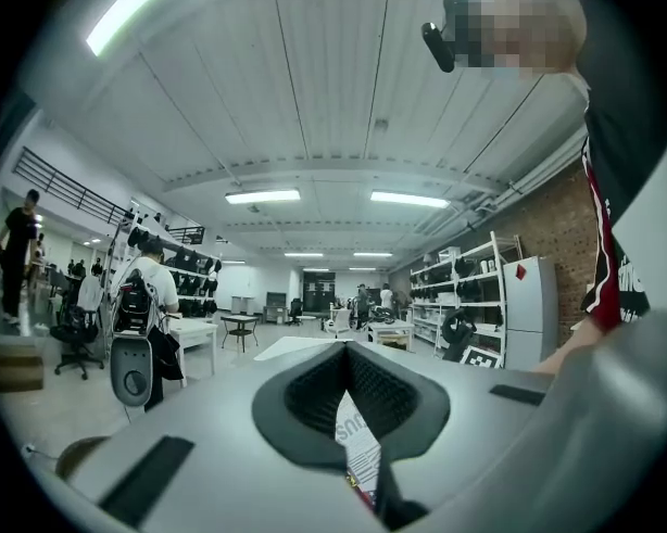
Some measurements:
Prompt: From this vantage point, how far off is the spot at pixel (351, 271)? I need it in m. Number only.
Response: 4.69

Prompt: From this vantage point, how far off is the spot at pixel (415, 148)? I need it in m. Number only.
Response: 1.46

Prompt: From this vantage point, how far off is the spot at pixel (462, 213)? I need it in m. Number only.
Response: 2.19

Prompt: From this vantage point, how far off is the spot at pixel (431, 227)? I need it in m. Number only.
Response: 2.98

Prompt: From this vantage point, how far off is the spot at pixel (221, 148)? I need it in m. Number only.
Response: 1.44

